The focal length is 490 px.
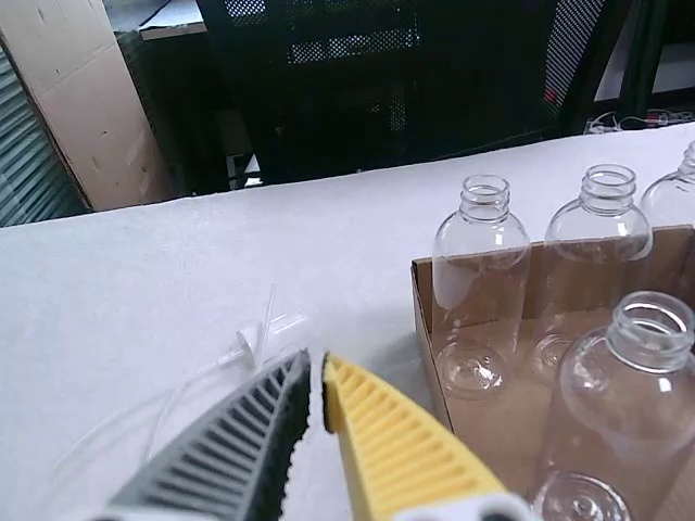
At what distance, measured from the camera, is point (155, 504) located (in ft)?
0.25

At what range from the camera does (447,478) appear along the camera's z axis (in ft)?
0.28

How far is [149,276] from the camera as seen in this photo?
1.254 ft

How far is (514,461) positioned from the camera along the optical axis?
228 mm

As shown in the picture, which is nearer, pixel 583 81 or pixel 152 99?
pixel 583 81

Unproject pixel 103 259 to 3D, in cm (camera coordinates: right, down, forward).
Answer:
(-20.3, -0.1, 40.8)

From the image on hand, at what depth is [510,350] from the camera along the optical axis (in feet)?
0.88

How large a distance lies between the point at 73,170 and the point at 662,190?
113.5 cm

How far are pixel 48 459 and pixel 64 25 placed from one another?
115.4cm

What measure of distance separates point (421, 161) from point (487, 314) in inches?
19.72

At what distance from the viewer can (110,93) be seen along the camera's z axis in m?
1.27

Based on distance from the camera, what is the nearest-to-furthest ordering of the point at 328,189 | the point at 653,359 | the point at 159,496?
1. the point at 159,496
2. the point at 653,359
3. the point at 328,189

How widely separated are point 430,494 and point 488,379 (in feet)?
0.61

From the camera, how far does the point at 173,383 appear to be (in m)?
0.29

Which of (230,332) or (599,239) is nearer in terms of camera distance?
(599,239)

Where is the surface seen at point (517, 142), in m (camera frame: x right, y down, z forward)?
(0.233, -0.165, 0.680)

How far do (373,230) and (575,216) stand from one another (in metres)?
0.20

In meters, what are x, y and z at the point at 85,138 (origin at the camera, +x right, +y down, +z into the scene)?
(-0.606, -0.283, 1.129)

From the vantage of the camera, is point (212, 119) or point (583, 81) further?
point (212, 119)

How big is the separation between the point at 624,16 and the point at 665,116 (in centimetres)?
222.0

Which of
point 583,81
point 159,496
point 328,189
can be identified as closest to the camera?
point 159,496

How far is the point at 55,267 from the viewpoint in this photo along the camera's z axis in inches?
16.03

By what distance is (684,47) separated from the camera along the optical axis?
88.73 inches
